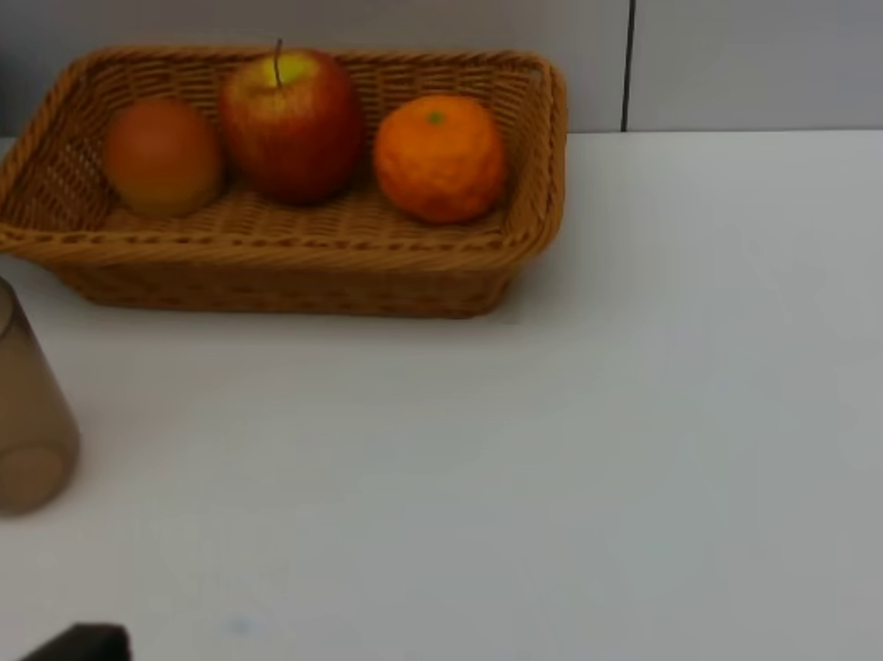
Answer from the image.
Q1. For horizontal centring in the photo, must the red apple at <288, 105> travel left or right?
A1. right

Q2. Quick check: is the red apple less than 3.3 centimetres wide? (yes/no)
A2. No

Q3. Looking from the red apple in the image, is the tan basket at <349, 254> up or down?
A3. down

